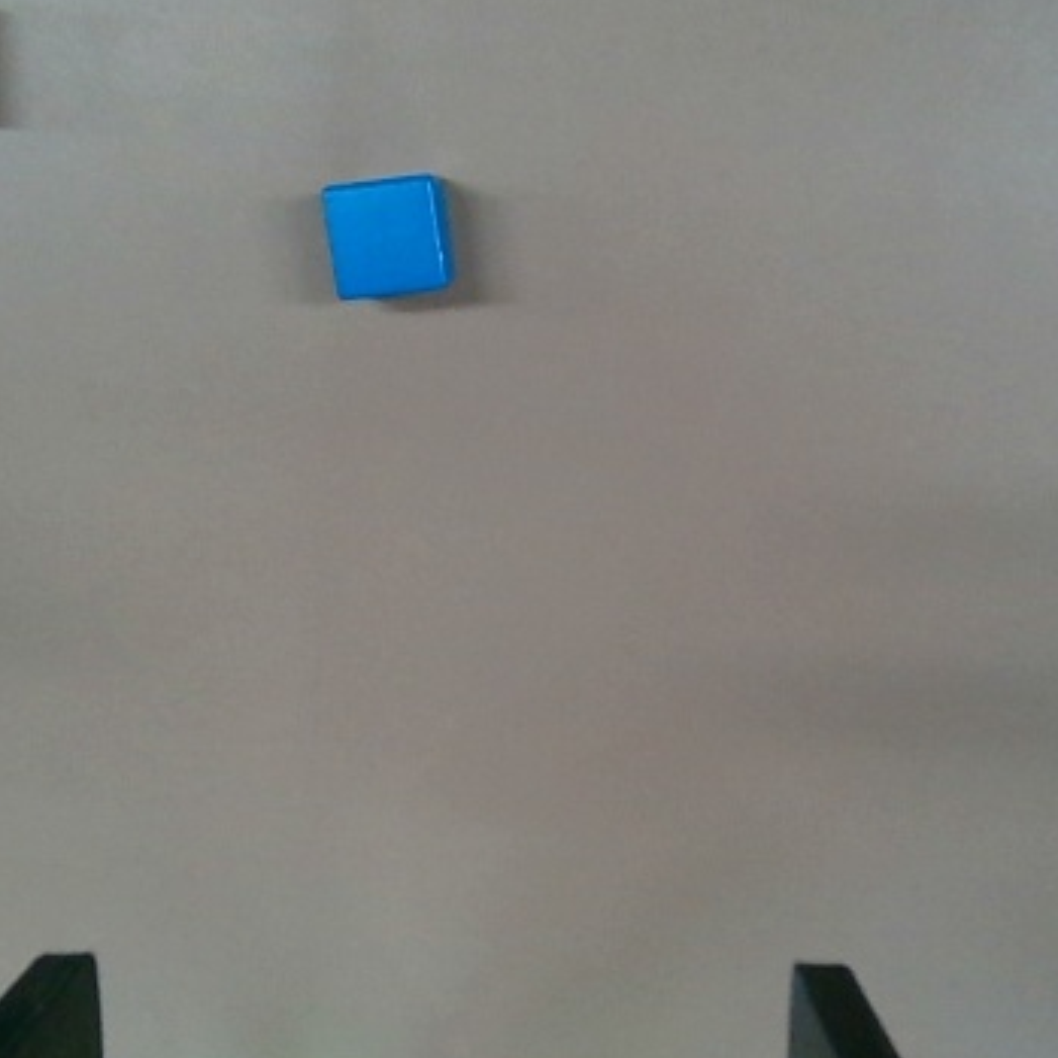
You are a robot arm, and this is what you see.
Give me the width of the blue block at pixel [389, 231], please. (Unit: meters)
I'd say 0.052 m.
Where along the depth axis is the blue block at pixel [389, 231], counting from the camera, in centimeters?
52.0 cm from the camera.
